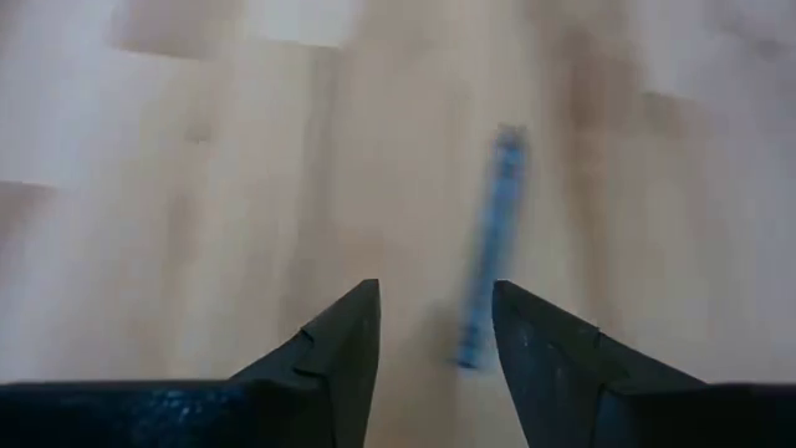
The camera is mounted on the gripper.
Robot self-check: advance 2 centimeters in gripper direction; still short of the crayon at pixel (490, 249)? Write 1 for yes and 0 for no. 1
Tell me how to nudge the arm so it's aiming right at the crayon at pixel (490, 249). 2.1 centimeters right; 0.0 centimeters up
